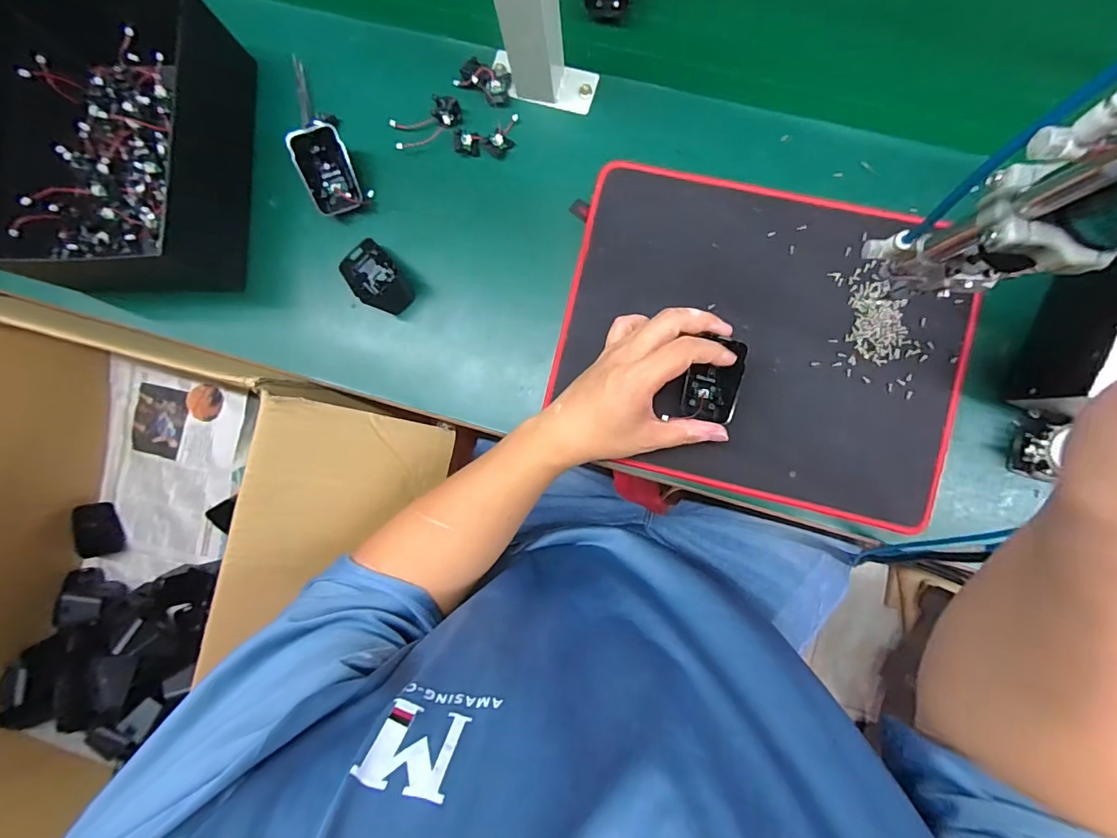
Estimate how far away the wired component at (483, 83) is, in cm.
44.9
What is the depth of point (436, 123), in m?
0.451
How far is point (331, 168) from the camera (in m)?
0.443
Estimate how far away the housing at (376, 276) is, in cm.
45.3
